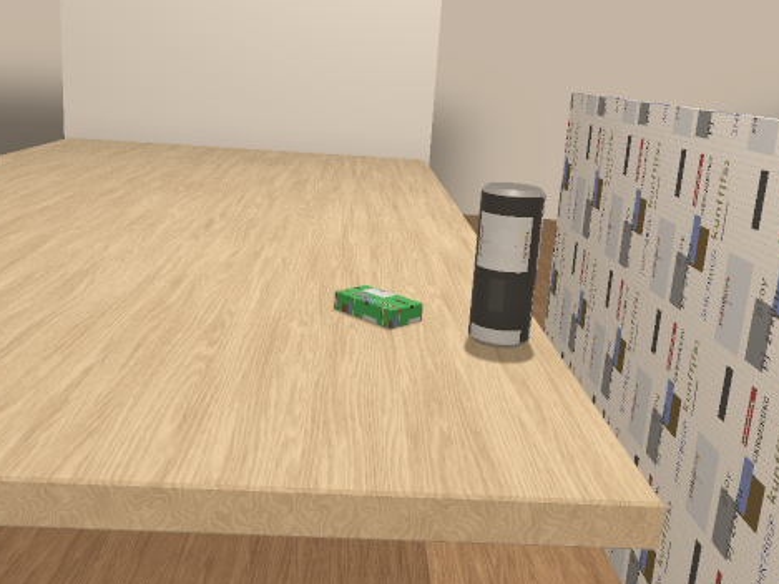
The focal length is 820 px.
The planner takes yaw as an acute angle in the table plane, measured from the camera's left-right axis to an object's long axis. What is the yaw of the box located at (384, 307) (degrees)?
about 44 degrees
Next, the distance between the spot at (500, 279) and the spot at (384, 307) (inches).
about 4.3 inches
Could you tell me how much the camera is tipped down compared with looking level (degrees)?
about 16 degrees
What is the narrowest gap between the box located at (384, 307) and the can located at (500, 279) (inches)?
about 1.9 inches
